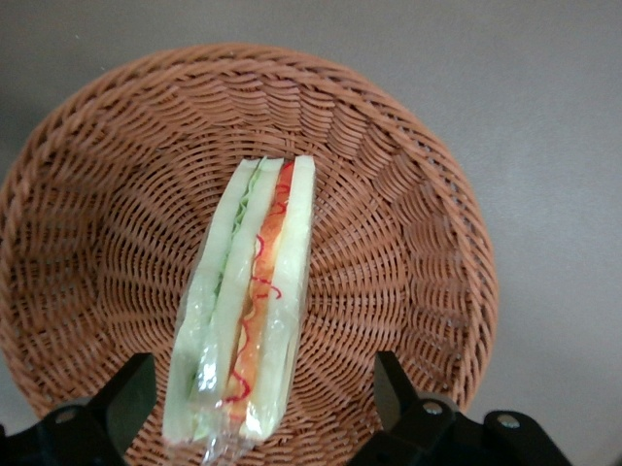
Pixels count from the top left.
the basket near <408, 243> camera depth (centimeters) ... 24.3
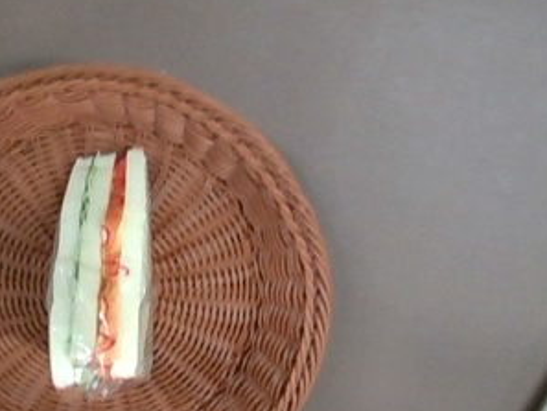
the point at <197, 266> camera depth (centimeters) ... 46.9
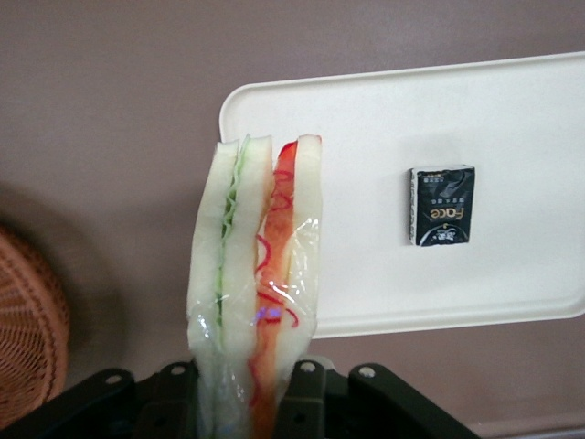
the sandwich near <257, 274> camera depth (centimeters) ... 13.3
